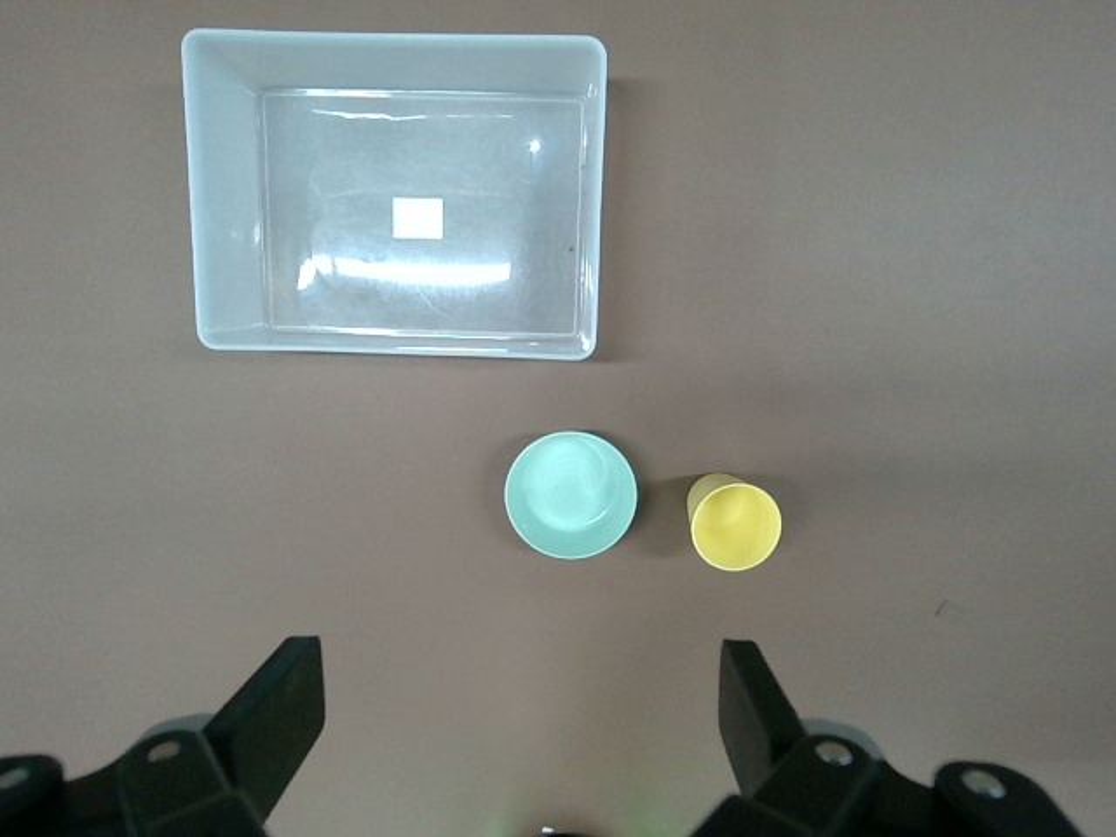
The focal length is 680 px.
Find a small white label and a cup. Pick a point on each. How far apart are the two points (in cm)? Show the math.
Small white label: at (415, 217), depth ≈ 61.5 cm
Cup: at (734, 515), depth ≈ 61.1 cm
Gap in the image plane ≈ 39.7 cm
Depth gap = 61.5 - 61.1 = 0.4 cm
Total distance = √(gap in the image plane² + depth gap²) = √(39.7² + 0.4²) = 39.7 cm
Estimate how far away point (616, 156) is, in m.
0.604
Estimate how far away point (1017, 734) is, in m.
0.689
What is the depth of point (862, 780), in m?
0.098
